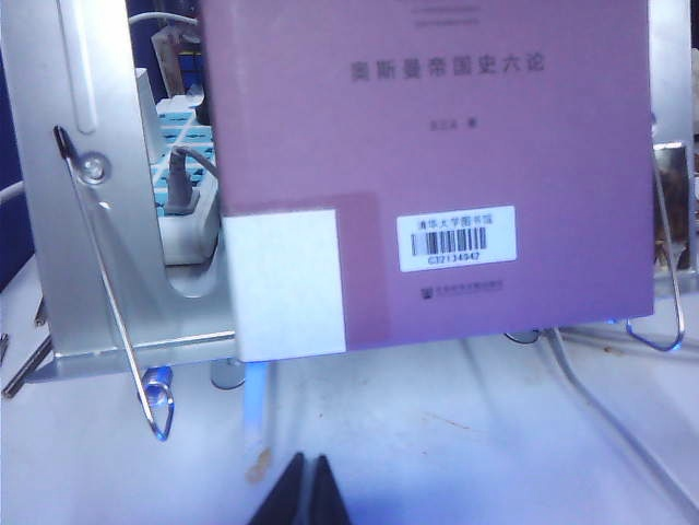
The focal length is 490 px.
How far do the arm's fingertips sit from the purple book seen at (437, 153)? Use centimetres. Digits only. 10.1
